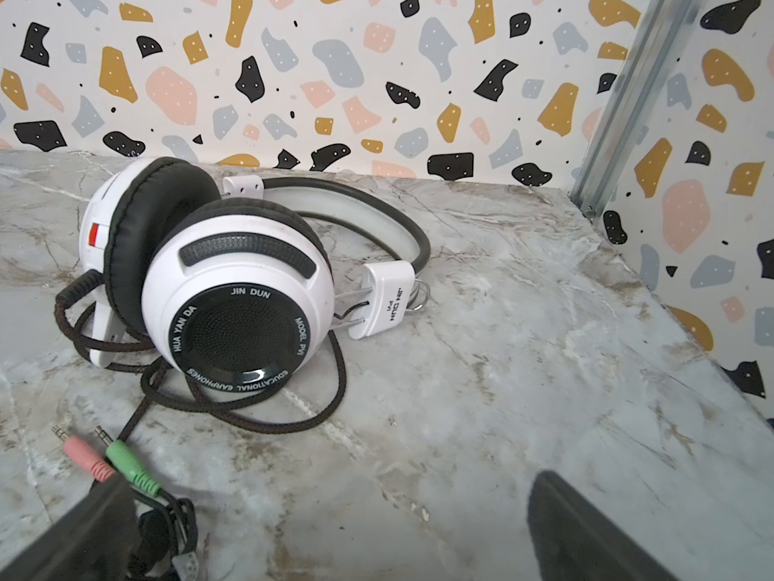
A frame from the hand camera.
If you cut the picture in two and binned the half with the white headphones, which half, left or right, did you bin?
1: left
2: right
1
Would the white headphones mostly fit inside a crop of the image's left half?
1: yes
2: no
1
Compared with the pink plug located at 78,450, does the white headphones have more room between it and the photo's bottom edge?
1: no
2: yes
2
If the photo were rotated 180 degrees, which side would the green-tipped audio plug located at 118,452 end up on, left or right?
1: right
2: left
1
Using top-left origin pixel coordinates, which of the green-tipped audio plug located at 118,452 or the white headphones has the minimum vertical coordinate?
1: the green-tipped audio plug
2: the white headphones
2
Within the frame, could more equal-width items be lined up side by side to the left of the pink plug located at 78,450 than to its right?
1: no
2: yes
1
